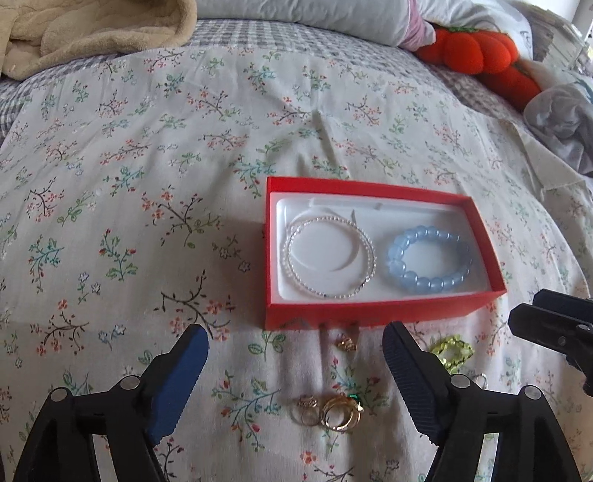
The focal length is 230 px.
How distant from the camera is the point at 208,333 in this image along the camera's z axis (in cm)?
17.4

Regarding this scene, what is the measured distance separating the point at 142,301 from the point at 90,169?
0.18m

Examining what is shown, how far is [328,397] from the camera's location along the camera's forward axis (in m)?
0.17

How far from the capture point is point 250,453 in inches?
5.47

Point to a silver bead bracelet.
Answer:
(329, 255)

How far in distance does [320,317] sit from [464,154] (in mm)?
400

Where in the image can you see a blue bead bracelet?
(430, 257)

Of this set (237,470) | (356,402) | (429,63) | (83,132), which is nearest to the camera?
(237,470)

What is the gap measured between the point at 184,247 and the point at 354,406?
17.6 centimetres

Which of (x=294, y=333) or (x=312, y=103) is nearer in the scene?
(x=294, y=333)

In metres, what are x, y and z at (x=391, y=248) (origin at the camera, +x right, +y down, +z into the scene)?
(0.068, 0.000, 0.187)

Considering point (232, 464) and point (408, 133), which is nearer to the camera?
point (232, 464)

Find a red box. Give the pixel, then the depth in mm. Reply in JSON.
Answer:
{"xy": [370, 315], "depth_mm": 165}

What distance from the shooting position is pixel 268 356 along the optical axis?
0.18 metres

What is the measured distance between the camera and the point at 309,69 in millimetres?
347

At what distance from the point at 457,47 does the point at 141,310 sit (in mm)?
885

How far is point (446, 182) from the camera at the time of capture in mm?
300

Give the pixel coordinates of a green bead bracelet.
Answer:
[450, 350]

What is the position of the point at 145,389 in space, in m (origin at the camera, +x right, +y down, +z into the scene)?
(-0.047, 0.044, 0.066)

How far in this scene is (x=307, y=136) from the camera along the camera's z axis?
0.31m

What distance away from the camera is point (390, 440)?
149mm
